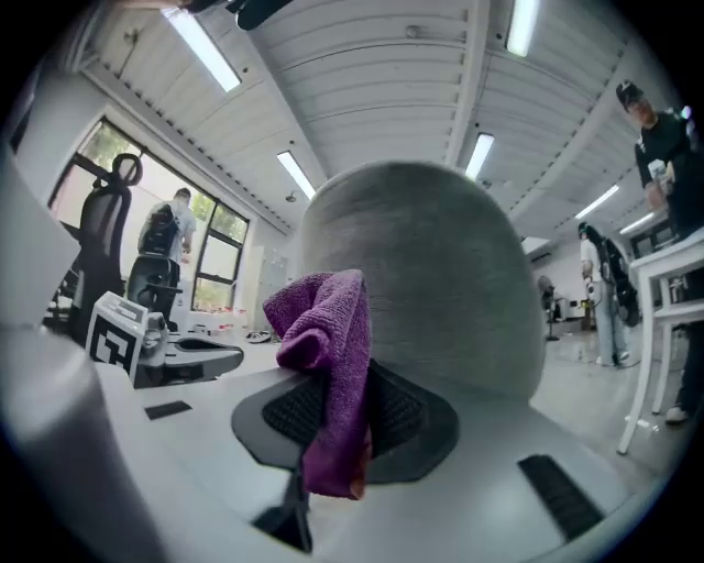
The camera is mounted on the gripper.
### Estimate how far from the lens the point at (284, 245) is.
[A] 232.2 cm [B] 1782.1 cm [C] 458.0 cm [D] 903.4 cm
[C] 458.0 cm

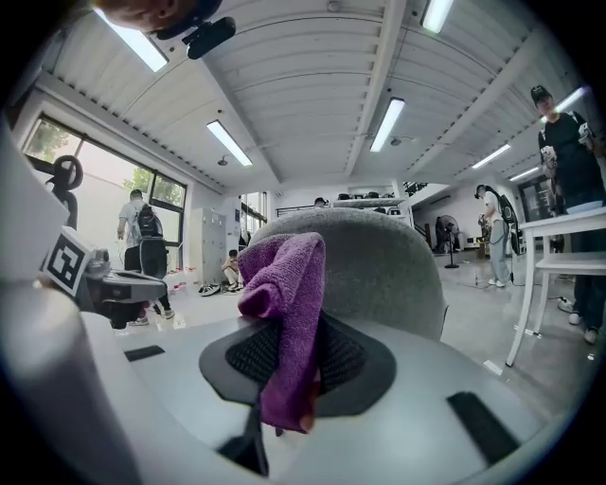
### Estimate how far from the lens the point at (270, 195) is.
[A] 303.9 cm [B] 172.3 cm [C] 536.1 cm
[C] 536.1 cm

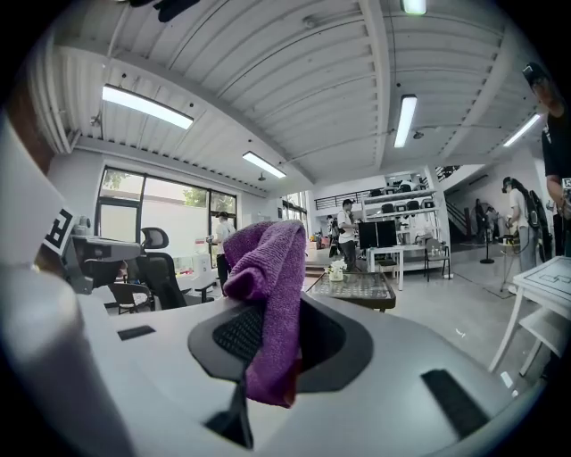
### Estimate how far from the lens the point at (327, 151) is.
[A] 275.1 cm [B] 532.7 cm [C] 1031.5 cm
[A] 275.1 cm

